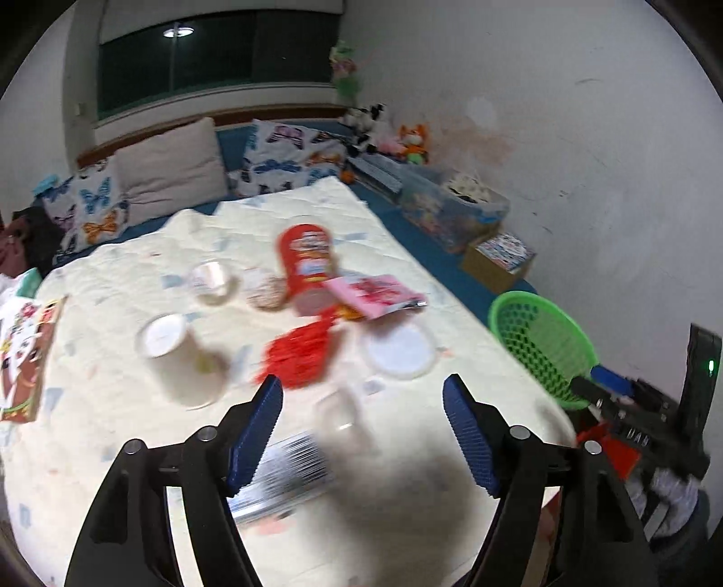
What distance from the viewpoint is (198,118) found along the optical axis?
4.508 ft

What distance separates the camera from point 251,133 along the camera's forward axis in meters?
1.241

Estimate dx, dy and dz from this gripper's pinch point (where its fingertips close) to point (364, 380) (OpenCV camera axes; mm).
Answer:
(5, 43, 158)

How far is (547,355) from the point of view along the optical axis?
51.8 cm

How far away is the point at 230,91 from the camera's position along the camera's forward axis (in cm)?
146.7

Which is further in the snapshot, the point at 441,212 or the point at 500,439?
the point at 441,212

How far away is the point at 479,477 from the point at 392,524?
0.177 m

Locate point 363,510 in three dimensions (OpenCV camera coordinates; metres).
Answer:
(0.003, 0.173, 0.192)

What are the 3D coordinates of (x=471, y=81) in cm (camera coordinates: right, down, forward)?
(51.7, -105.2, 89.2)

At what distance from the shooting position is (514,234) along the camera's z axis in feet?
3.406

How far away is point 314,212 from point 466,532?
1.849 ft

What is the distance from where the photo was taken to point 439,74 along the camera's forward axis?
1.016m

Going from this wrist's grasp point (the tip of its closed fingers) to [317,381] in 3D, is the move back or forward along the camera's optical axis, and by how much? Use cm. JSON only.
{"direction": "forward", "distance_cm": 15.0}

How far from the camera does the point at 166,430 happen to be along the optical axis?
20.9cm

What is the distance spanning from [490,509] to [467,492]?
32 millimetres

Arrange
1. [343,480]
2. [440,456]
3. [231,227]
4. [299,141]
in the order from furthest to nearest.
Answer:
[299,141], [231,227], [440,456], [343,480]

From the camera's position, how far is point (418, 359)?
0.316 m

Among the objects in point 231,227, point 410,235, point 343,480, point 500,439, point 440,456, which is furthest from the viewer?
point 410,235

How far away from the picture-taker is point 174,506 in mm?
158

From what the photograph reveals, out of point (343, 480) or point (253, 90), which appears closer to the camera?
point (343, 480)

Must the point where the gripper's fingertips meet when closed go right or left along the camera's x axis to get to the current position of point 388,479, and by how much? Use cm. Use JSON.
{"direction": "right", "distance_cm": 2.5}

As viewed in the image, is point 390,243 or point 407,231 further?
point 407,231

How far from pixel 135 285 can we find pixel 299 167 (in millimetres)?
1251

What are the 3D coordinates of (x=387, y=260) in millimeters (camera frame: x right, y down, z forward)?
(43, -76, 447)

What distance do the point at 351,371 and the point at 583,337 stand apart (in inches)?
19.28

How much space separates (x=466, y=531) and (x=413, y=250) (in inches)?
38.54

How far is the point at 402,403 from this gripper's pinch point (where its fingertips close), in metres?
0.163
